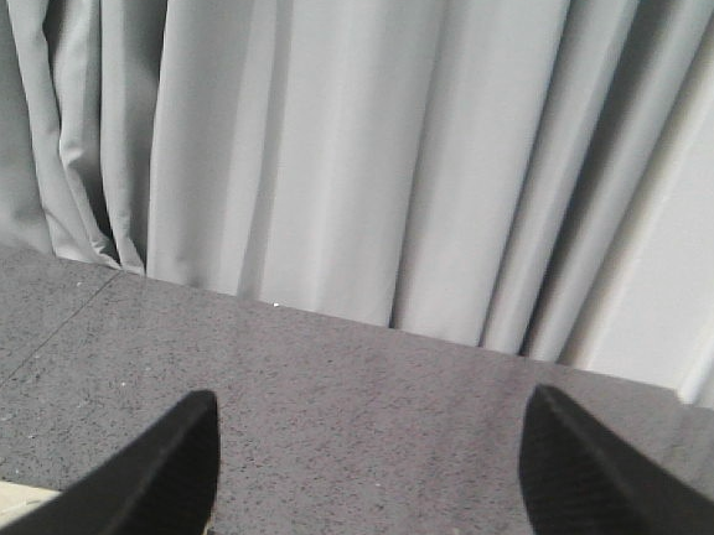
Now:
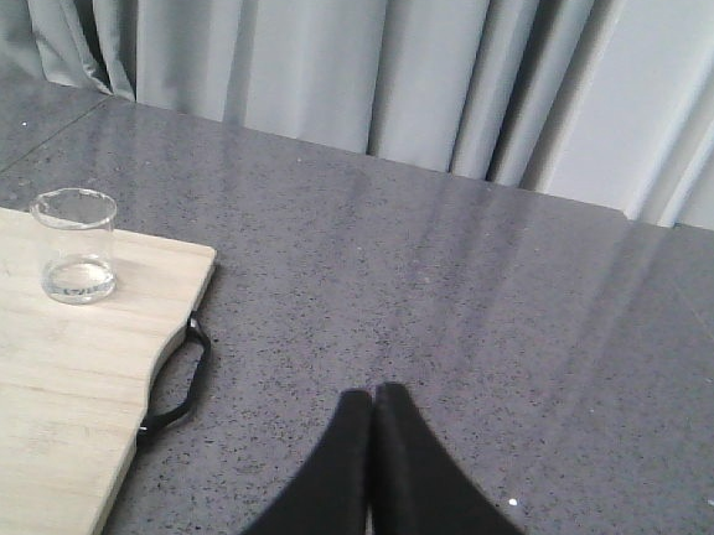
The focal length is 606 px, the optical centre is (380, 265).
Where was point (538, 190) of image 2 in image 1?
[580, 366]
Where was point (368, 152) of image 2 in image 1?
[391, 326]
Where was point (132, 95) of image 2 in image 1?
[142, 270]
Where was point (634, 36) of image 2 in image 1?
[684, 217]
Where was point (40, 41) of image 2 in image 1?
[49, 217]
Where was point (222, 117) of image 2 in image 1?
[236, 289]
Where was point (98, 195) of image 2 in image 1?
hidden
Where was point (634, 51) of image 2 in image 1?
[684, 231]
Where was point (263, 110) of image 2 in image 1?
[280, 281]
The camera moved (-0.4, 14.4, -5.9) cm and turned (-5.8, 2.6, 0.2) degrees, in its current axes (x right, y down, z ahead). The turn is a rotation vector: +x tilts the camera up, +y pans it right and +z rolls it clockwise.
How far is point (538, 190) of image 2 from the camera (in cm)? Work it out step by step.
Match in image 1: (580, 366)
Lens distortion: small
With the camera's turn undone = (580, 366) rotated by (5.8, -2.6, -0.2) degrees = (548, 302)
Shift in y = 302 - 190 = 112 px
Pixels from centre = 302 - 265 = 37 px
Depth = (focal length * move down - pixels from centre * move ahead) / shift = (606 * 14.4 - 37 * (-5.9)) / 112 = (8726.4 - (-218.3)) / 112 = 8944.7 / 112 = 79.9 cm
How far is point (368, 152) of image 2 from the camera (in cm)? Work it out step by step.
Match in image 1: (391, 326)
Lens distortion: small
With the camera's turn undone = (391, 326) rotated by (5.8, -2.6, -0.2) degrees = (364, 264)
Shift in y = 264 - 152 = 112 px
Pixels from centre = 264 - 265 = -1 px
Depth = (focal length * move down - pixels from centre * move ahead) / shift = (606 * 14.4 - (-1) * (-5.9)) / 112 = (8726.4 - 5.9) / 112 = 8720.5 / 112 = 77.9 cm
